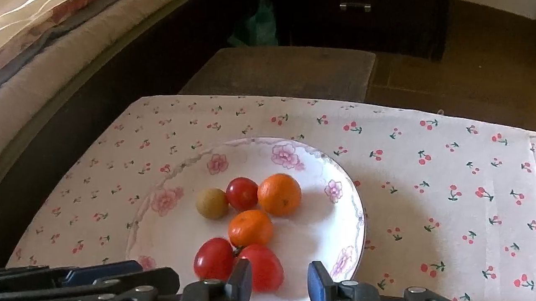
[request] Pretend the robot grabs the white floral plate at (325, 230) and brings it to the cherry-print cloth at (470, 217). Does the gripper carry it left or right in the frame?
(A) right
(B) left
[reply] A
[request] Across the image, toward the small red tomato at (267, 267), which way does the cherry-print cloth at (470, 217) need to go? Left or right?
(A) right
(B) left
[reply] B
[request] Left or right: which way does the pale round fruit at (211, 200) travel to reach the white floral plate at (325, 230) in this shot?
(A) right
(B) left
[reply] A
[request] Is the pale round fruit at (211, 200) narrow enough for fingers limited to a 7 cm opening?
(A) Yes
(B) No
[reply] A
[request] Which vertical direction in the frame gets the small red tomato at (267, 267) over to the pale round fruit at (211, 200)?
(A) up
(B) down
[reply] A
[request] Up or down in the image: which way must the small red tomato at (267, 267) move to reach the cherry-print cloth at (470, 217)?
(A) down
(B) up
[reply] B
